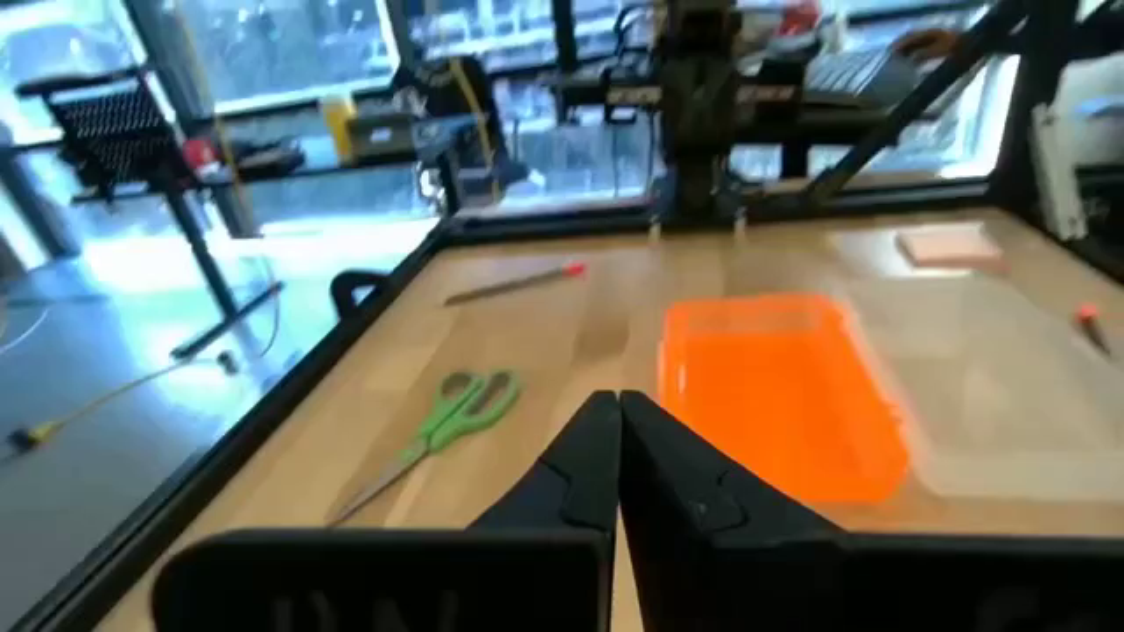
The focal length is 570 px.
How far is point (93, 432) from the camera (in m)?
2.279
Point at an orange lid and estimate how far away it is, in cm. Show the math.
Position in the image: (766, 380)
Edges: (659, 397), (884, 397)
Size in the image = 884 - 659 = 225 px
Actual size: about 15.5 cm
Depth = focal length * actual size / size in the image = 570 * 15.5 / 225 = 39.3 cm
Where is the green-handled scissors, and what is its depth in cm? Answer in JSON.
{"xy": [475, 401], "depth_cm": 47.4}
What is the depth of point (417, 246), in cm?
77.2
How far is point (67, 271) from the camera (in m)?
3.955
